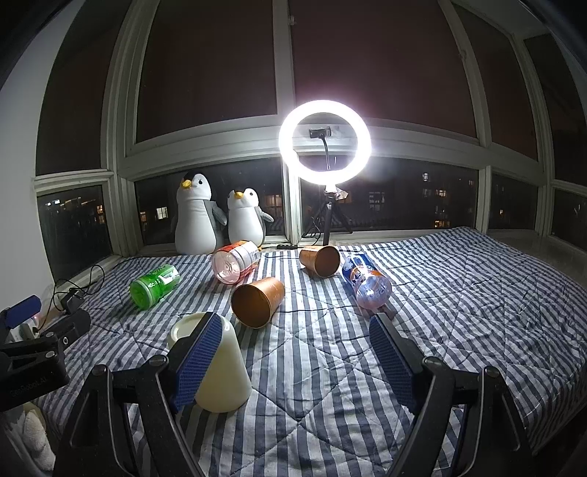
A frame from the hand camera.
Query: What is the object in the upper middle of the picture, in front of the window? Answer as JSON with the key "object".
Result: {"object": "ring light"}
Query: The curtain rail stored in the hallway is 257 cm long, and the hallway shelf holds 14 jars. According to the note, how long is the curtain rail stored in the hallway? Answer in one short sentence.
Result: The curtain rail is 257 cm long.
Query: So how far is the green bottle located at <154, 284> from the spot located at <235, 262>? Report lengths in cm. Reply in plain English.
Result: 19 cm or so.
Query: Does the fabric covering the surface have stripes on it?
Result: Yes, the fabric has stripes on it.
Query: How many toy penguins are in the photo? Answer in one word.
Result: Two
